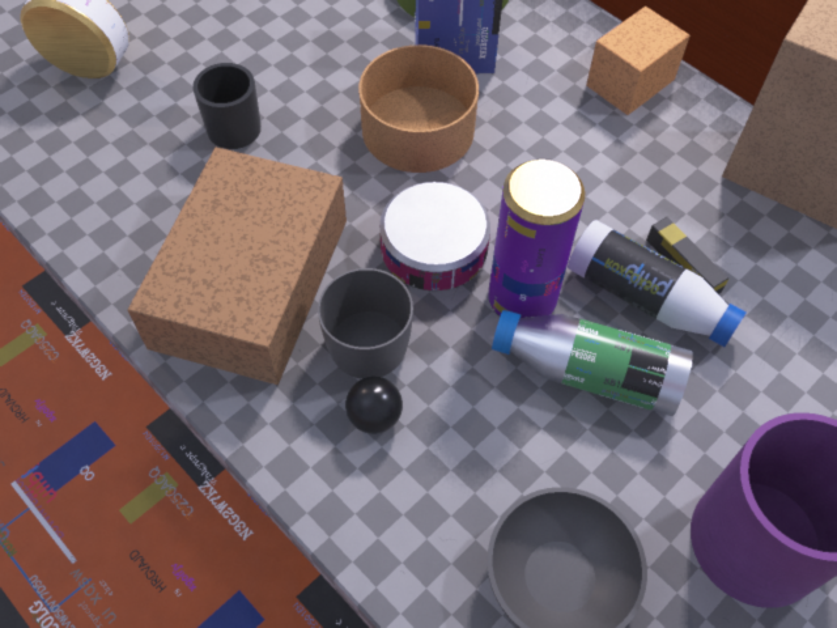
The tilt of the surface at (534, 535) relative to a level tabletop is 34 degrees.
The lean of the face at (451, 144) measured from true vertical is 1 degree.
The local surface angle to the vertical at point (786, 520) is 90 degrees.
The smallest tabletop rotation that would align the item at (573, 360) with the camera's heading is 72 degrees.
